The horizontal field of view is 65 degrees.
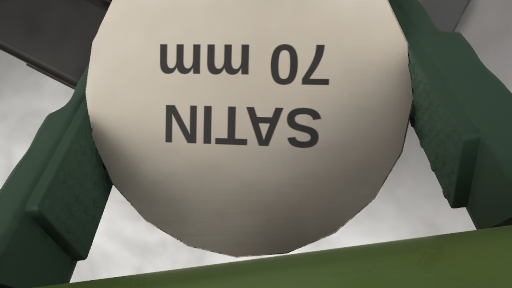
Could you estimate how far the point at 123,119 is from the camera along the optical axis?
112mm

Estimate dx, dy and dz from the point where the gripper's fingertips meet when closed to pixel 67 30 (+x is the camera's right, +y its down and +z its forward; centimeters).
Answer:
(-9.6, -2.6, 6.6)

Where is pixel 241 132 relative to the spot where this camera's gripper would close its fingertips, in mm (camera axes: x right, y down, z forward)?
(-1, 31, -34)

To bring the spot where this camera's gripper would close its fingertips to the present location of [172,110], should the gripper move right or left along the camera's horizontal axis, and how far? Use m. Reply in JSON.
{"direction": "left", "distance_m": 0.020}

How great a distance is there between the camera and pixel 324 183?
10.6 centimetres

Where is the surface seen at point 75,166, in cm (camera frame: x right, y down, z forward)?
(-4.7, 0.6, 10.4)

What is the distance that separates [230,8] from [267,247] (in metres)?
0.07

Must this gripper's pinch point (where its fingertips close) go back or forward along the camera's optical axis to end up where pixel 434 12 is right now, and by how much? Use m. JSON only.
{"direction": "forward", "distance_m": 0.082}

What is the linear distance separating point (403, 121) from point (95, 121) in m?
0.08

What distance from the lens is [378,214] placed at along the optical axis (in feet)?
0.79

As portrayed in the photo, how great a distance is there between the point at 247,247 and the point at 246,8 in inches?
2.54

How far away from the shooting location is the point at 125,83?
0.11m

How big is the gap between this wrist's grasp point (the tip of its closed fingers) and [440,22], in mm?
139

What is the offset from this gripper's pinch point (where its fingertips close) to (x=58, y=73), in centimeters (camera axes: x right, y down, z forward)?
(-10.2, -0.4, 7.0)

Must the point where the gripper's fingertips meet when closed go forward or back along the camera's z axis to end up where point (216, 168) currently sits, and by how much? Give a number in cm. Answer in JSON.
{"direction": "back", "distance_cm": 3.3}

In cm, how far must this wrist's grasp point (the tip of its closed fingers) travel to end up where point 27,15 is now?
14.1

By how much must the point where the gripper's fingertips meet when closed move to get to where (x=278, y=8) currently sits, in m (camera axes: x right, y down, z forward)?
(0.008, -0.002, -0.038)

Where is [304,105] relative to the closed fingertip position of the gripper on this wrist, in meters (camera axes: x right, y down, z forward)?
(0.015, 0.024, -0.037)

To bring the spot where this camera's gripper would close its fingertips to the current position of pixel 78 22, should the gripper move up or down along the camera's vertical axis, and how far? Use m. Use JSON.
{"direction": "up", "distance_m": 0.029}

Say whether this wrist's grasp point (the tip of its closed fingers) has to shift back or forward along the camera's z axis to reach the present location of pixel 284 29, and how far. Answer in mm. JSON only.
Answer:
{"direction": "back", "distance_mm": 38}
